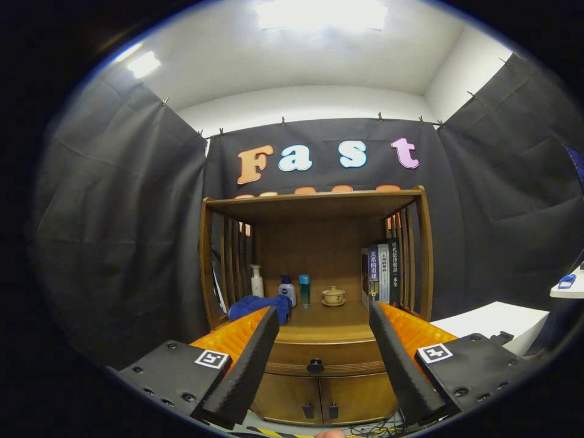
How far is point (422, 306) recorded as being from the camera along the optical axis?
0.36 m

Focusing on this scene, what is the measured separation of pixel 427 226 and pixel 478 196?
112.2 centimetres

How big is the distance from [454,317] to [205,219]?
1018 millimetres

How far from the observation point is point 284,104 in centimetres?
179.9

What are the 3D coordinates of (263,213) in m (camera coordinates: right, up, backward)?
(-0.091, 0.021, -0.617)

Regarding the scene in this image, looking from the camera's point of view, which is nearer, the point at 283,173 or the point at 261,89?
the point at 283,173

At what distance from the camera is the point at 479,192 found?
90.9cm

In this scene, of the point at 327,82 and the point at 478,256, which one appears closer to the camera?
the point at 478,256

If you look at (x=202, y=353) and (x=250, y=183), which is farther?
(x=250, y=183)

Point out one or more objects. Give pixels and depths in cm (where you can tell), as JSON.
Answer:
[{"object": "white pump bottle", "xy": [257, 281], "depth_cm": 71.3}, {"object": "white table", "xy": [496, 323]}, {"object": "slatted wooden hutch", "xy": [317, 204], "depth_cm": 51.5}, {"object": "brown wooden cabinet", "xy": [320, 396]}, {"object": "small dark round knob", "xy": [315, 365], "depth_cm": 32.4}, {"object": "crumpled blue cloth", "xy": [256, 305]}]

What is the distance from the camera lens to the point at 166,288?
3.018ft

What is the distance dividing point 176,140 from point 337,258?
4.844 feet

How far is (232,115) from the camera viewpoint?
6.153 feet

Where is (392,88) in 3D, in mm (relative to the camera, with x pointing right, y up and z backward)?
(1133, 1896, -1707)

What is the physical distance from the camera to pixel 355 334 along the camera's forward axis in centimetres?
38.9

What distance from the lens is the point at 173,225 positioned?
113.3cm

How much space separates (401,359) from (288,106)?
2.24 metres

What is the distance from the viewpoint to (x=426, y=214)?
1.298 feet
